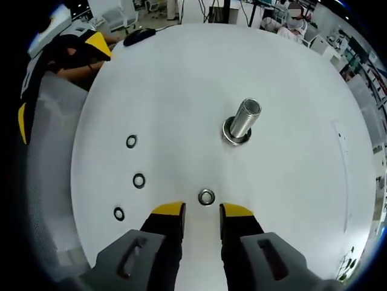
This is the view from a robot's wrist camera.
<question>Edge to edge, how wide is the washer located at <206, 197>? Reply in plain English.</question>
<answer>The washer located at <206, 197> is roughly 0.7 inches across.</answer>
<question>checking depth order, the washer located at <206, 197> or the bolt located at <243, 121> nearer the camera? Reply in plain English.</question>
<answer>From the camera's viewpoint, the closer of the washer located at <206, 197> and the bolt located at <243, 121> is the bolt.</answer>
